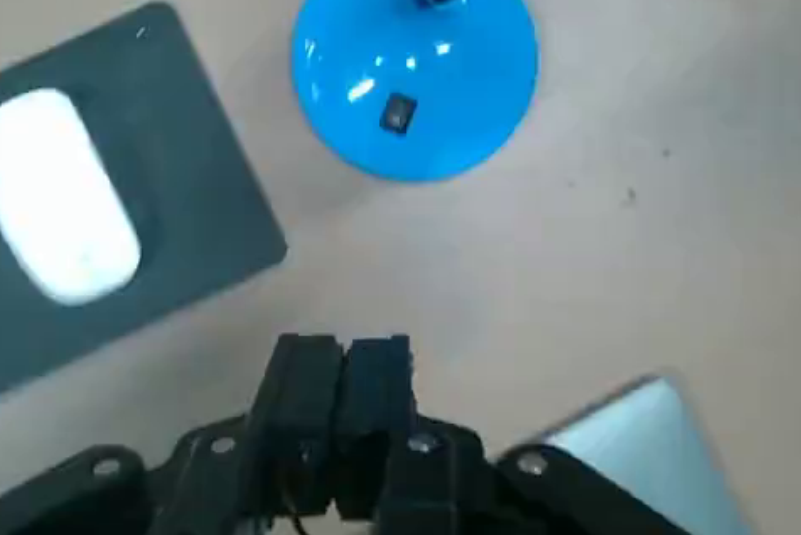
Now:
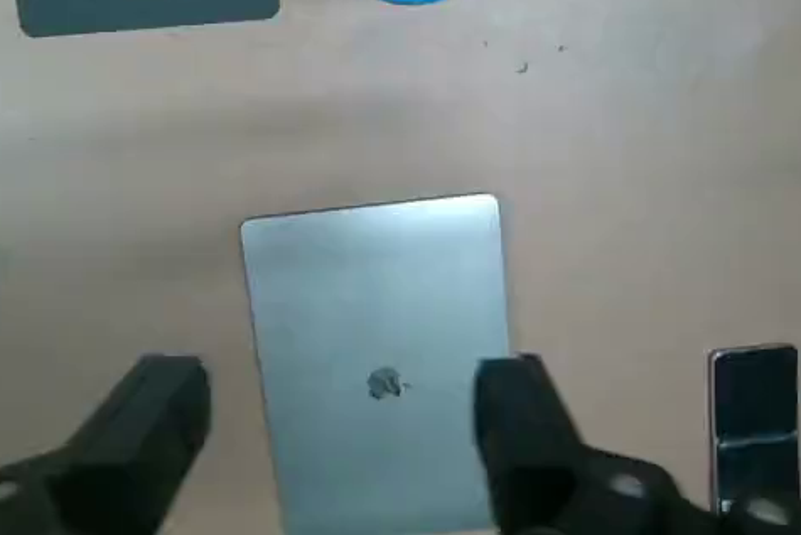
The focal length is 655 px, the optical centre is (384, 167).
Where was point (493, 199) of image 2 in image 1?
[667, 386]
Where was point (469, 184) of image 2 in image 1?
[627, 371]
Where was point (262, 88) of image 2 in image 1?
hidden
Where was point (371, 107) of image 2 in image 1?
[458, 325]
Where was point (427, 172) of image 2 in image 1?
[564, 381]
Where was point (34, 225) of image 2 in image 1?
out of view
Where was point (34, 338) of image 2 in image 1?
out of view
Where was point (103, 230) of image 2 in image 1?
out of view
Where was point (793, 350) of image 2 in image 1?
out of view
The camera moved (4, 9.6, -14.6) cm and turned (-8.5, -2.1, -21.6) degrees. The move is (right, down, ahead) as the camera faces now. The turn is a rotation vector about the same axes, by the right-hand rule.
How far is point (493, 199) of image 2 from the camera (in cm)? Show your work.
Same point in image 1: (667, 386)
Lens distortion: small
With the camera's turn undone = (667, 386) rotated by (8.5, 2.1, 21.6) degrees = (601, 375)
Disparity in y = 375 - 199 = 176 px
Pixels from centre = 375 - 167 = 208 px
Depth = (focal length * move down - pixels from centre * move ahead) / disparity = (655 * 9.6 - 208 * (-14.6)) / 176 = (6288 - (-3036.8)) / 176 = 9324.8 / 176 = 53.0 cm
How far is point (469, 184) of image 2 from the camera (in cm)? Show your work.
Same point in image 1: (627, 371)
Lens distortion: small
With the camera's turn undone = (627, 371) rotated by (8.5, 2.1, 21.6) degrees = (571, 348)
Disparity in y = 348 - 184 = 164 px
Pixels from centre = 348 - 167 = 181 px
Depth = (focal length * move down - pixels from centre * move ahead) / disparity = (655 * 9.6 - 181 * (-14.6)) / 164 = (6288 - (-2642.6)) / 164 = 8930.6 / 164 = 54.5 cm
